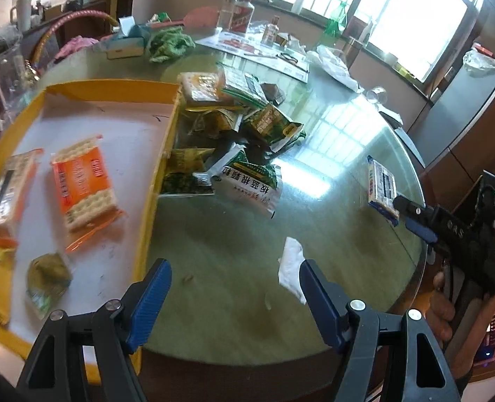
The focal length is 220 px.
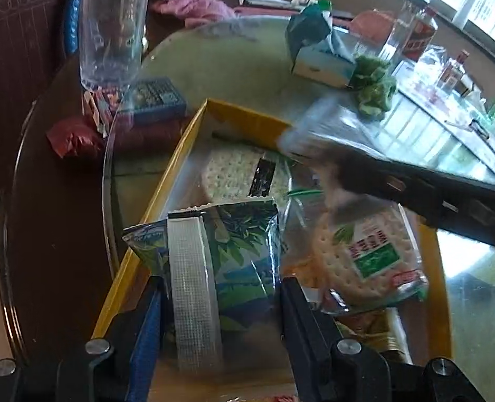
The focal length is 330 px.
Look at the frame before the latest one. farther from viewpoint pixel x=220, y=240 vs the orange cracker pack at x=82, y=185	pixel x=220, y=240
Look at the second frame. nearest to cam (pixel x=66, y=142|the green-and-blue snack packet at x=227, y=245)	the green-and-blue snack packet at x=227, y=245
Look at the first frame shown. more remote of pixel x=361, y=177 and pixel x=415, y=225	pixel x=361, y=177
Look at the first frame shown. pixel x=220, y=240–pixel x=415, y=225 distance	27.3 cm
